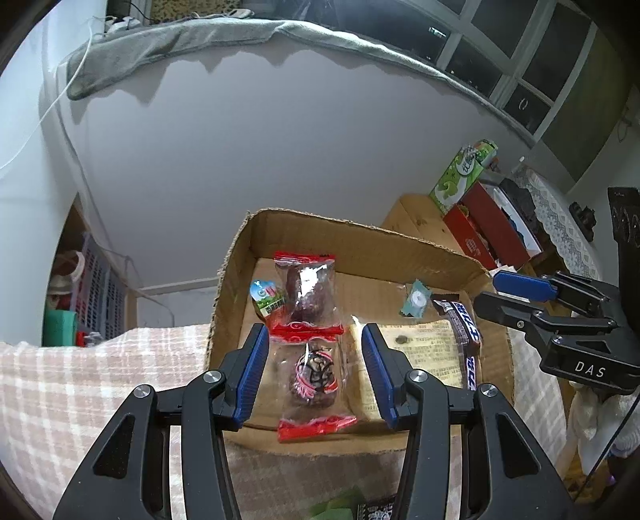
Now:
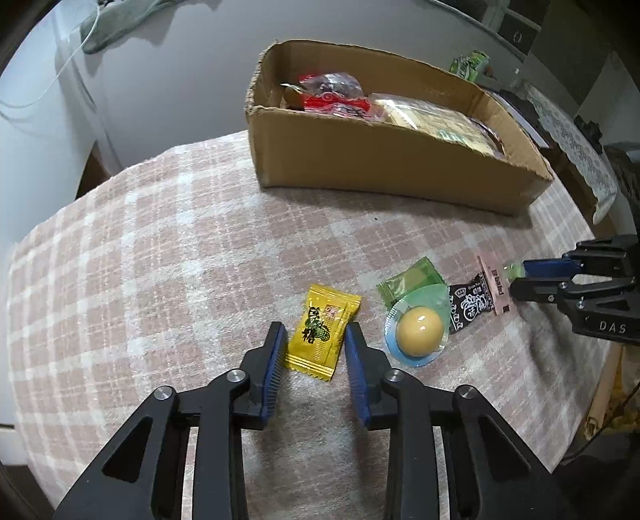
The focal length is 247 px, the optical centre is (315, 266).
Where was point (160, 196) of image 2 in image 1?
hidden
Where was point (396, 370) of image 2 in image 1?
on the gripper
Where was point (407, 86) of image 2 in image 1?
[399, 266]
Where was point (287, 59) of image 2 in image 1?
[262, 230]
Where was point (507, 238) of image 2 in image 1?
hidden
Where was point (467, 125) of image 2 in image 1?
[446, 349]
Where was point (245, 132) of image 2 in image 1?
[207, 336]
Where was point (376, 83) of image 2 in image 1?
[363, 263]
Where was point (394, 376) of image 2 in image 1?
on the gripper
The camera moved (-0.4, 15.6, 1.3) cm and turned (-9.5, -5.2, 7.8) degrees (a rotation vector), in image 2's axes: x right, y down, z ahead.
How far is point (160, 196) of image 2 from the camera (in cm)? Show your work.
In image 1: hidden, so can't triangulate
Estimated depth ≈ 15.1 cm
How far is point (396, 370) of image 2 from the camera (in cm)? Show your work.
In image 1: it moves with the camera, so can't triangulate
Estimated depth ≈ 7.9 cm
